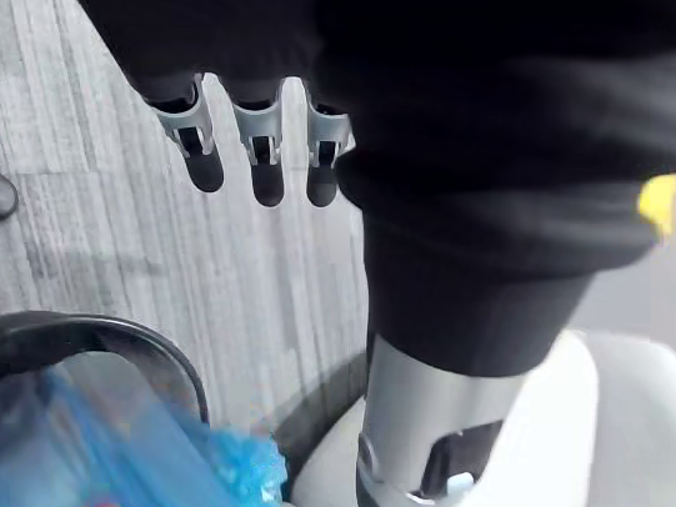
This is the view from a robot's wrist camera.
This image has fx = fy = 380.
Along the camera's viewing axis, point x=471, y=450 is 0.08 m out.
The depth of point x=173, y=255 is 0.56 m.
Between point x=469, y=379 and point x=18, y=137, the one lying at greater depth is point x=18, y=137.
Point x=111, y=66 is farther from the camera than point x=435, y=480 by 0.42 m.
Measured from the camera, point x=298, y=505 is 0.50 m away.
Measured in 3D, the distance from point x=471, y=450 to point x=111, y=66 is 0.60 m.
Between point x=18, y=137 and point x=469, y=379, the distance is 0.57 m.
